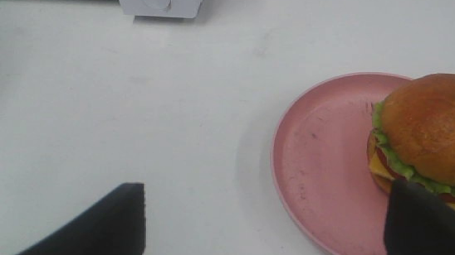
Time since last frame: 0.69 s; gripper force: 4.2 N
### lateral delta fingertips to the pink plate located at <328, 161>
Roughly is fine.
Right: 0.07 meters.

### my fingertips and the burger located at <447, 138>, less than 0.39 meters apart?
Yes.

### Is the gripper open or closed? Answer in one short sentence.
The gripper is open.

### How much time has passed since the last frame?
0.69 s

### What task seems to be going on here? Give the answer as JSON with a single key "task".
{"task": "picking up a burger from a plate or placing it there"}

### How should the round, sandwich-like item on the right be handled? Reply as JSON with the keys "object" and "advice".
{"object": "burger", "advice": "Grip it gently around the sides and keep it level so the layers are not squashed or shifted."}

